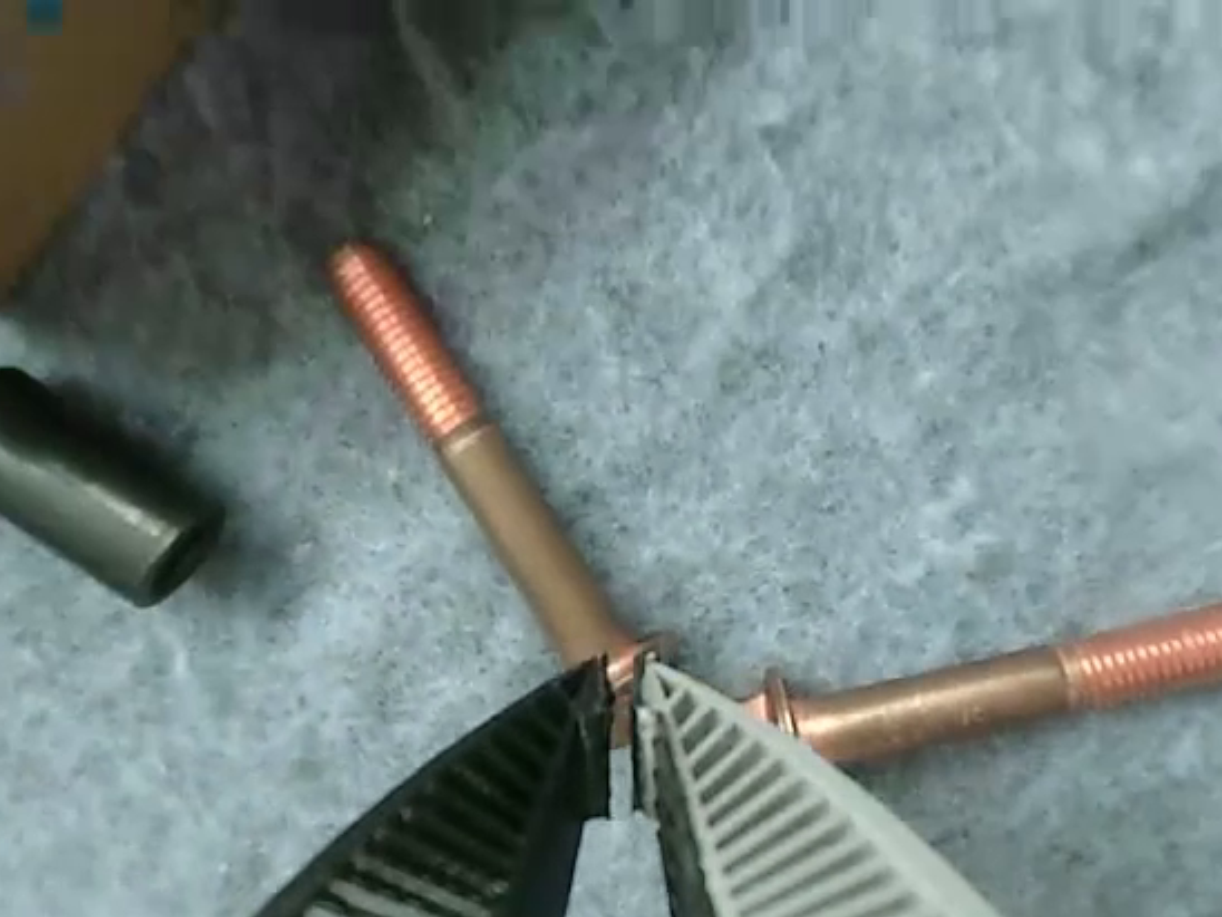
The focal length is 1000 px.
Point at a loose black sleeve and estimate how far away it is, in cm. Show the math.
Position in the image: (76, 487)
Endpoints: (34, 539), (111, 427)
Size in the image = sqrt((111 - 34)^2 + (539 - 427)^2) = 136 px
Actual size: about 1.8 cm
Distance = focal length * actual size / size in the image = 1000 * 1.8 / 136 = 13.2 cm
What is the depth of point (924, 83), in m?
0.12
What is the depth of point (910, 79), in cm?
12.4
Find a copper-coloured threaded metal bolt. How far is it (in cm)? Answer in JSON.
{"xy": [493, 483], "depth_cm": 13.3}
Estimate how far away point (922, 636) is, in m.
0.14
